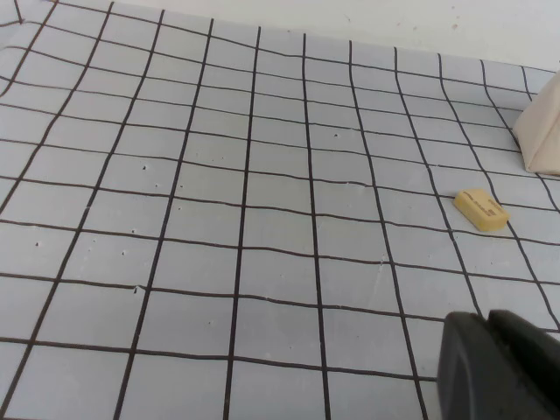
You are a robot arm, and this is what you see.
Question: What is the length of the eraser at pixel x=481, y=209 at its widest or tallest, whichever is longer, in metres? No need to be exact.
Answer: 0.04 metres.

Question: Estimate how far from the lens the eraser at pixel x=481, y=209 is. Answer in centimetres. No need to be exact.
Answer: 41 centimetres.

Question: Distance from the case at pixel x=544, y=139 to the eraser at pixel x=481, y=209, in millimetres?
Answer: 101 millimetres.

